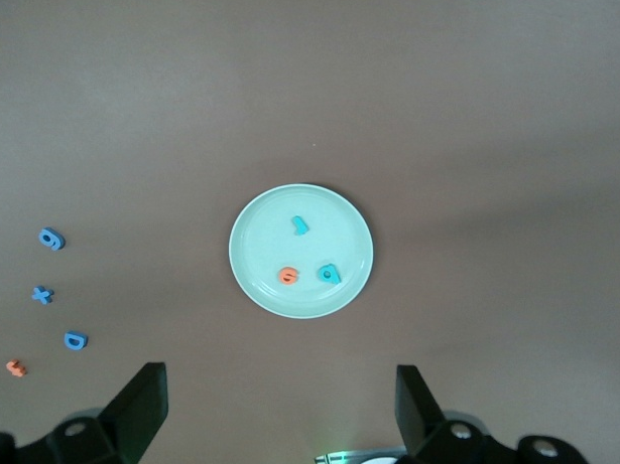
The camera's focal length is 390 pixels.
From where the picture was taken, the surface at 533,90 is about 18.9 inches away.
The z-distance from the camera to the surface at 184,183 is 21.4 inches.
Straight-line distance, the surface at 400,343 to the surface at 458,429: 20.5 inches.
